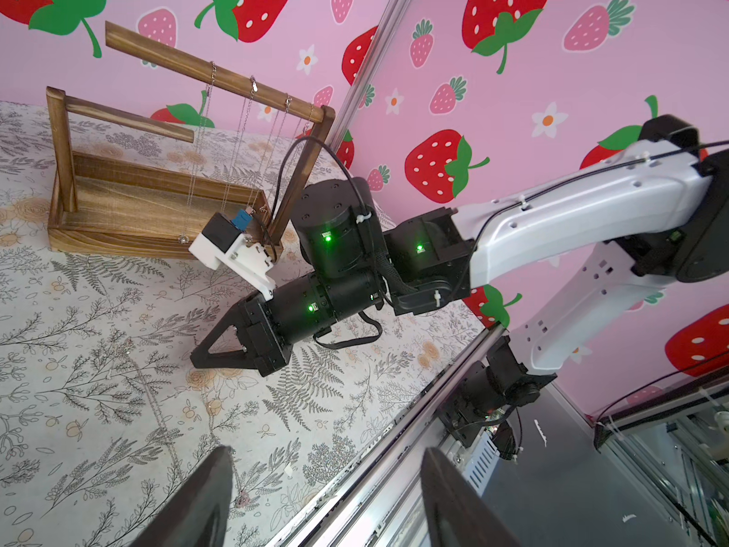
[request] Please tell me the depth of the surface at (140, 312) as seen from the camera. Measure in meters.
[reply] ~0.350m.
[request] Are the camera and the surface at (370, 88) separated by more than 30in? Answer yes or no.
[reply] Yes.
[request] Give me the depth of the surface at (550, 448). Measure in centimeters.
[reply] ~59.4cm.
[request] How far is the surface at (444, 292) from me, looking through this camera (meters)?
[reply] ~0.277m.
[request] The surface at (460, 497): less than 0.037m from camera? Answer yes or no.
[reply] No.
